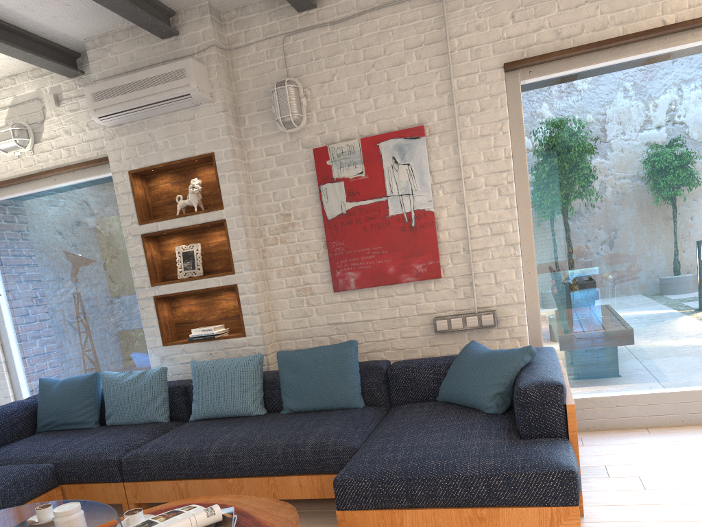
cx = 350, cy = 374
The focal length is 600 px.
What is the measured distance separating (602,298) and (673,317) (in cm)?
43

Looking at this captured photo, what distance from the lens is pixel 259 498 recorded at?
7.53ft

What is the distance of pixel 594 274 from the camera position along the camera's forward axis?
3757 millimetres

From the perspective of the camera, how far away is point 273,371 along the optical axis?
13.2 ft

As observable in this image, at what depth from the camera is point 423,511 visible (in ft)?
8.16

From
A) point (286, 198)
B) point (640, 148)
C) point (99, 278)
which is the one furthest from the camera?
point (99, 278)

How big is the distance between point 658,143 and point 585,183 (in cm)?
44

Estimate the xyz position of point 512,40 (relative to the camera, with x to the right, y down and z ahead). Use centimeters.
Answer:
(95, -197, 353)

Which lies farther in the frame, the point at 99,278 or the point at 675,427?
the point at 99,278

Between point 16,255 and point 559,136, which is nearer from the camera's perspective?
point 559,136

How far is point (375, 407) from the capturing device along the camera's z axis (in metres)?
3.66

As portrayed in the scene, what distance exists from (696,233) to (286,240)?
258 cm

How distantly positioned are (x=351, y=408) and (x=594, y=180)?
203 cm

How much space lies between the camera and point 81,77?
4340 millimetres

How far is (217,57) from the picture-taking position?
3865mm

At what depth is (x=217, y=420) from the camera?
3.84 m

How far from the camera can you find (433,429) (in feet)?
9.69

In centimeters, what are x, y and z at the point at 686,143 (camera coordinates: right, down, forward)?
(195, -134, 348)

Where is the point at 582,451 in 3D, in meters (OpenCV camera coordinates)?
(1.38, 0.46, 3.55)

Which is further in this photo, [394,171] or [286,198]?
[286,198]

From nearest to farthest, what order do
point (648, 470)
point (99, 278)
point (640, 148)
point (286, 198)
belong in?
1. point (648, 470)
2. point (640, 148)
3. point (286, 198)
4. point (99, 278)

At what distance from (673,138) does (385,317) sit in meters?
2.01

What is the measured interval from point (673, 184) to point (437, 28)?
169cm
